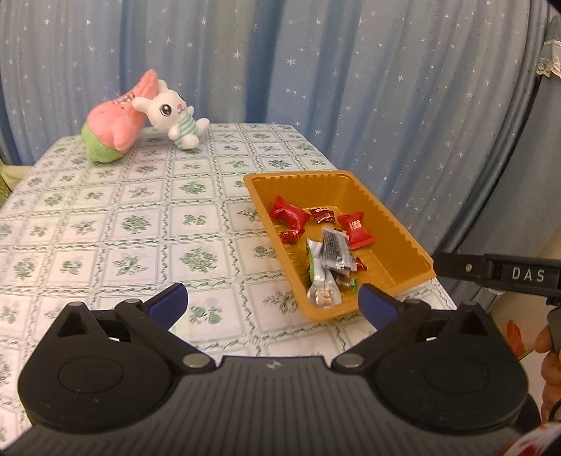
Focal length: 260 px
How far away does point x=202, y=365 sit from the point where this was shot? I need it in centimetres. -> 5.8 cm
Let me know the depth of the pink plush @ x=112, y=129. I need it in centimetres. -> 45.0 cm
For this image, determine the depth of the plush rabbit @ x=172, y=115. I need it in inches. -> 20.8 in
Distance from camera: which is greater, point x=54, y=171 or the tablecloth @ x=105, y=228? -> Point x=54, y=171
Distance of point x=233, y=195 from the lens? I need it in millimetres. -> 477 mm
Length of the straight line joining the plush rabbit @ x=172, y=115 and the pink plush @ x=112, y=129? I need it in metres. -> 0.142 m
